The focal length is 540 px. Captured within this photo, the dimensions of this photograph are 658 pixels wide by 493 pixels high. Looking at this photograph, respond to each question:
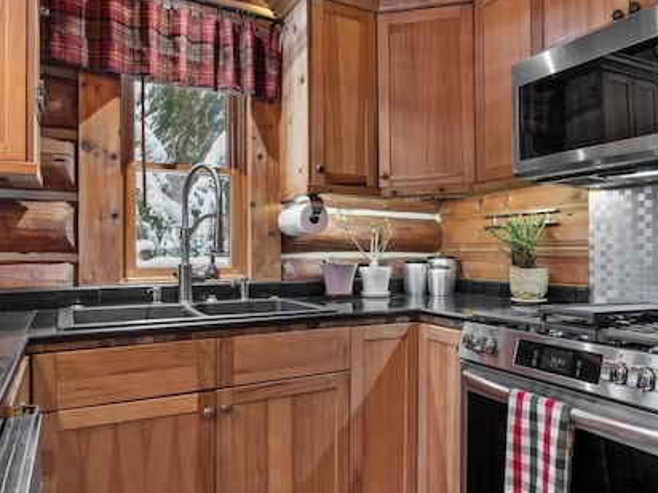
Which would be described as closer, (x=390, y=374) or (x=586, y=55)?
(x=586, y=55)

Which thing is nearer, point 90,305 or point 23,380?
point 23,380

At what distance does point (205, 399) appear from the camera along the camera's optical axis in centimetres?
177

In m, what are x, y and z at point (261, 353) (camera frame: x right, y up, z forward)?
(-0.22, -0.36, 1.85)

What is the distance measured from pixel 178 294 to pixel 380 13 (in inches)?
61.4

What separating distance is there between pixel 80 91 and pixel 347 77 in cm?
110

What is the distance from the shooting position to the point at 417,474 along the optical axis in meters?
2.11

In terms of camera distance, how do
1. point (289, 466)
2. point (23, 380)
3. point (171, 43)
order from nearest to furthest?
point (23, 380) < point (289, 466) < point (171, 43)

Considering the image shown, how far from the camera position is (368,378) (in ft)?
6.70

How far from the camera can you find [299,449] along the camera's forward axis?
75.6 inches

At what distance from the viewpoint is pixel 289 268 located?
8.71 feet

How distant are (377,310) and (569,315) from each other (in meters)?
0.75

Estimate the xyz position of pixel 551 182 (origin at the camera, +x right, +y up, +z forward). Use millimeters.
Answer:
(870, 249, 2026)

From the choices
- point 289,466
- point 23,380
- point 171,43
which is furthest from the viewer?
point 171,43

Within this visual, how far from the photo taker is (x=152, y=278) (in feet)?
7.90

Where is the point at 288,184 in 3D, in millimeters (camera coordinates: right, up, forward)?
(-183, 291, 2553)

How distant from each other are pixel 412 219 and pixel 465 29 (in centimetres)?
100

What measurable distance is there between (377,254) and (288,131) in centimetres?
74

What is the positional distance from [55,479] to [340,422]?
0.90m

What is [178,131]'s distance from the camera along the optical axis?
254cm

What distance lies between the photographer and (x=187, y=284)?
2.27 meters

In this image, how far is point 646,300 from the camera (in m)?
1.89

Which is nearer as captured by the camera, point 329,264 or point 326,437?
point 326,437
